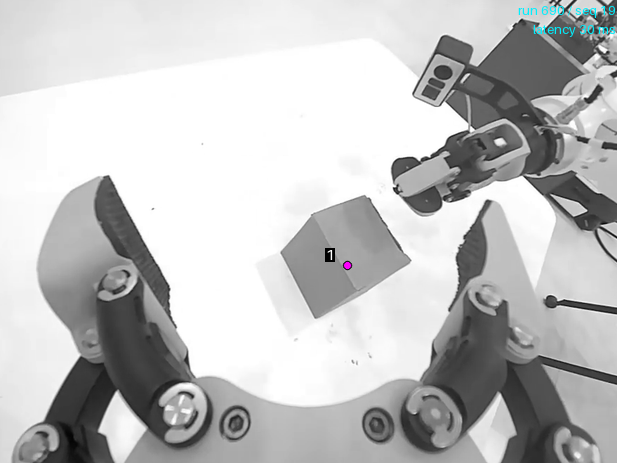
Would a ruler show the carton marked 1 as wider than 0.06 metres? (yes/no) yes
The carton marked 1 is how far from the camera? Roughly 0.300 metres.
